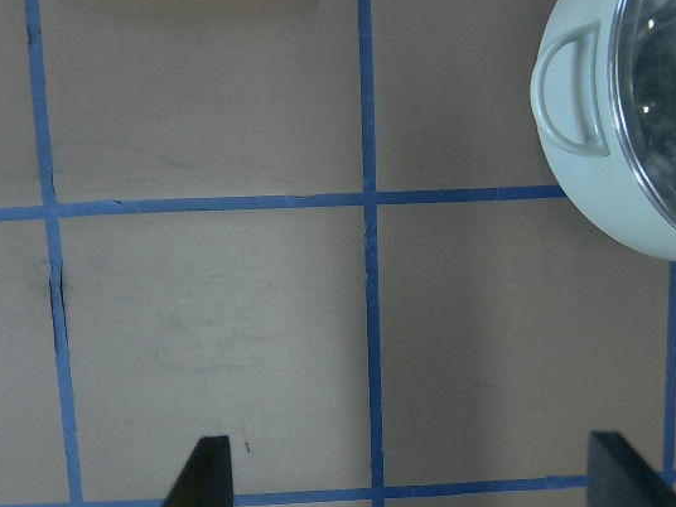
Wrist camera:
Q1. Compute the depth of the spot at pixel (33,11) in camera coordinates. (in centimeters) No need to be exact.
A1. 42 centimeters

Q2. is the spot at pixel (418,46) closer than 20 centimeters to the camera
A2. no

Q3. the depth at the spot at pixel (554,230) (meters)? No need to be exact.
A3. 0.44 meters

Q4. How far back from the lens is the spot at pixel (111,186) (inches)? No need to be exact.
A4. 17 inches

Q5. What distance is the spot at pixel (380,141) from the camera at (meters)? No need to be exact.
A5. 0.43 meters

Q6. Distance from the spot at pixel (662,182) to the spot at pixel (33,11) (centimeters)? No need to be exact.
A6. 43 centimeters

